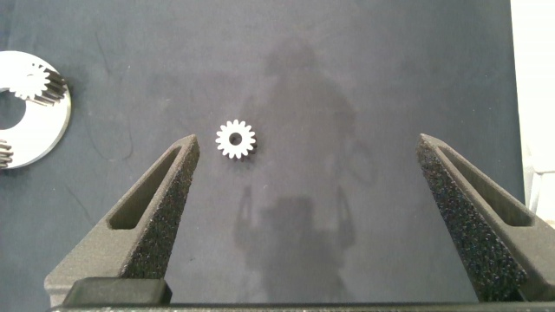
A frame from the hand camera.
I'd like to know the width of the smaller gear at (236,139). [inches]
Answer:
Measured across, the smaller gear at (236,139) comes to 1.5 inches.
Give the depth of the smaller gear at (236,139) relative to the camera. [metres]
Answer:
The smaller gear at (236,139) lies at roughly 0.316 metres from the camera.
